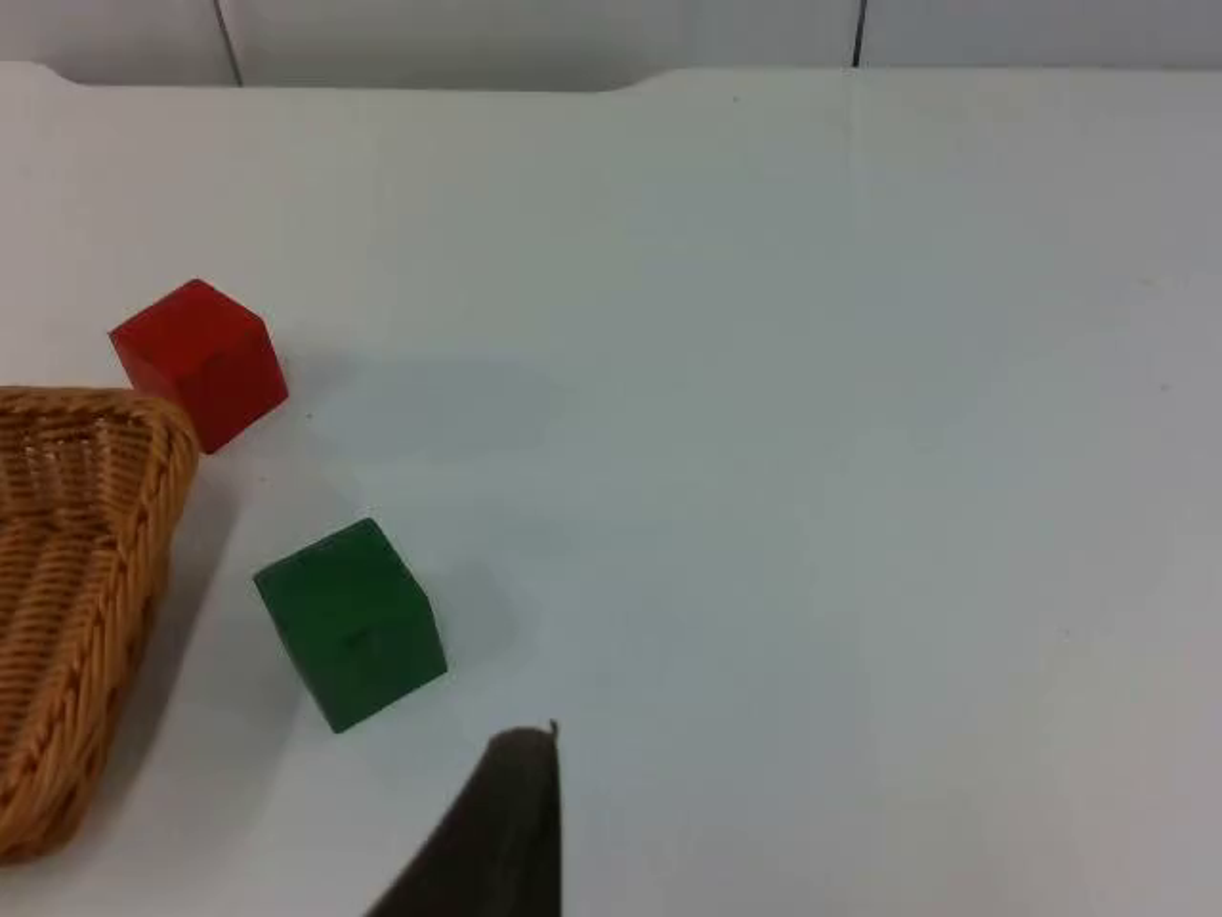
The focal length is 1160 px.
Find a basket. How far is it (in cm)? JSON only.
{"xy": [96, 463], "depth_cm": 47.8}
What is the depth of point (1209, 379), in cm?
55.3
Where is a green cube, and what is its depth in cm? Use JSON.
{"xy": [346, 602], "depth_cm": 41.8}
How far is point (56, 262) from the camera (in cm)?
63.3
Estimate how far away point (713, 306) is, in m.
0.597
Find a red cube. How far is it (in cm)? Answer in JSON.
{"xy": [197, 348], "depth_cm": 51.2}
